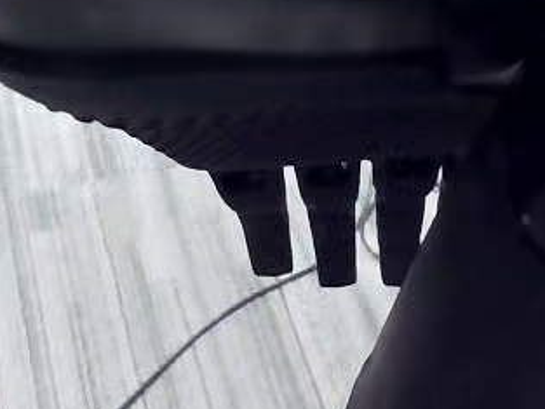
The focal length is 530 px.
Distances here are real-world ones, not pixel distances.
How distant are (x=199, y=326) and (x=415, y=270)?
23.09 inches

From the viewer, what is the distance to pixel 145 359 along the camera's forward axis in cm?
59.7

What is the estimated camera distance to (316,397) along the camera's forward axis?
0.567m

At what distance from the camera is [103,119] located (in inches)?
2.39

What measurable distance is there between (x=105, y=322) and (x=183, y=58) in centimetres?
61.7

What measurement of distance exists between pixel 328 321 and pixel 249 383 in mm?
119

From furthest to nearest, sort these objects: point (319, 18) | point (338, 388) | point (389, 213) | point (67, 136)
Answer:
point (67, 136) → point (338, 388) → point (389, 213) → point (319, 18)

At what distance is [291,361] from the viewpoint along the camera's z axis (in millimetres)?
594

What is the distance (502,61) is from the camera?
0.157 ft

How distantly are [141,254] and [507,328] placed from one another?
65.3 centimetres

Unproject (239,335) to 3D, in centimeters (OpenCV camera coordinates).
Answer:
(-3.8, 15.0, 61.3)

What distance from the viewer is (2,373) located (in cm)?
58.9

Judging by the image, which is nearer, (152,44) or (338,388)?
(152,44)

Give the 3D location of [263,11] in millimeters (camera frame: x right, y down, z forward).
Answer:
(0, -15, 47)

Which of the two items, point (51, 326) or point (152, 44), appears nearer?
point (152, 44)

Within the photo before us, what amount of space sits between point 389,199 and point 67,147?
687 millimetres

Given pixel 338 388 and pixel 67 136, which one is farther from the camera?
pixel 67 136

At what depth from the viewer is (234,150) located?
6.8cm

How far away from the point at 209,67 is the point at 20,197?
28.47 inches

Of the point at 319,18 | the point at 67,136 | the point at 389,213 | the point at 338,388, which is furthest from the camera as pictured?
the point at 67,136

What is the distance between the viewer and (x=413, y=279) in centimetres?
5.9

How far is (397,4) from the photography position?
4.6 cm

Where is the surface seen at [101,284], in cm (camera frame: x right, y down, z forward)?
(-19.1, 9.5, 65.1)
